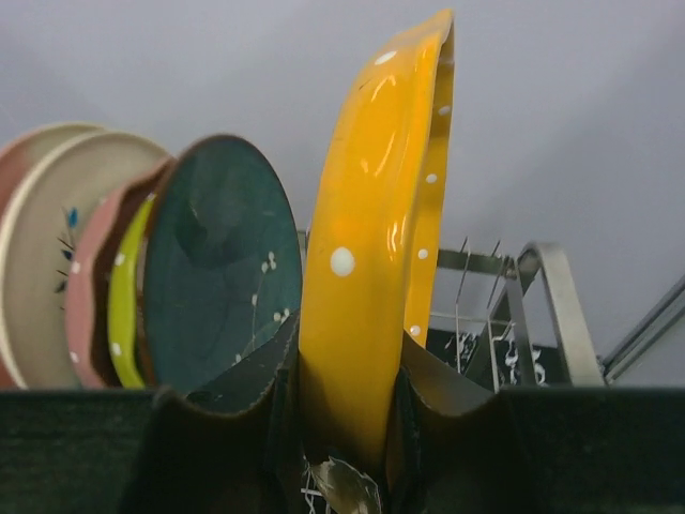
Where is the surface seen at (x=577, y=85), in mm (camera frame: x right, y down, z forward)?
(238, -182, 428)

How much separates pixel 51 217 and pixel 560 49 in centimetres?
45.3

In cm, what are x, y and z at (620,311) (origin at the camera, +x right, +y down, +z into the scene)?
(43.4, 7.8, 65.8)

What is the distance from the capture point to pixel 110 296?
222 millimetres

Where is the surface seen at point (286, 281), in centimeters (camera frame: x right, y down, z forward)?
(-5.4, 1.7, 37.3)

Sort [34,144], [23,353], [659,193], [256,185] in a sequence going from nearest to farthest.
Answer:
1. [23,353]
2. [34,144]
3. [256,185]
4. [659,193]

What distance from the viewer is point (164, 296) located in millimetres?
219

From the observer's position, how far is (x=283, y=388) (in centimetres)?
8.1

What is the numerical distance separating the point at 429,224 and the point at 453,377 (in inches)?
6.54

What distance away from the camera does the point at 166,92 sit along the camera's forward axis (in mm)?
515

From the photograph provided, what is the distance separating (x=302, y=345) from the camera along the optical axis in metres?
0.096

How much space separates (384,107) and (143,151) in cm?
26.5

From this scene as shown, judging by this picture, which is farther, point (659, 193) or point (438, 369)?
point (659, 193)

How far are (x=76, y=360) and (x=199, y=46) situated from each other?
38.2cm

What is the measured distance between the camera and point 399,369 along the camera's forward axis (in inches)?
3.52

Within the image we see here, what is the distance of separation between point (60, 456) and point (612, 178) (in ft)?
1.920

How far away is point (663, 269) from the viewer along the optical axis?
57.9 cm

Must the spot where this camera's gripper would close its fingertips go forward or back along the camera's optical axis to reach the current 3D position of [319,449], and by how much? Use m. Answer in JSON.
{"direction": "back", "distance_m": 0.047}

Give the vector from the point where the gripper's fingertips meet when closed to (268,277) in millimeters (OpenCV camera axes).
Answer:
(-63, -6, 195)

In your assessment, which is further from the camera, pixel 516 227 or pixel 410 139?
pixel 516 227

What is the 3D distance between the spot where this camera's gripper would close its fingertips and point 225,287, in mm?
154

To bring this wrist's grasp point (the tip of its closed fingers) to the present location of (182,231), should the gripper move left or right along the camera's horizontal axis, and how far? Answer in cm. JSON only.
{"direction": "left", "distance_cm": 9.0}

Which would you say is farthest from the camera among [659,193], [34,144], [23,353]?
[659,193]

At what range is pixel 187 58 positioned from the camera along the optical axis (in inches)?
18.88

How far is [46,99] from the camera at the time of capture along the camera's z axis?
0.553 meters

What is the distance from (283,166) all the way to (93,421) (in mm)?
559

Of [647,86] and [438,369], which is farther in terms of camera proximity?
[647,86]
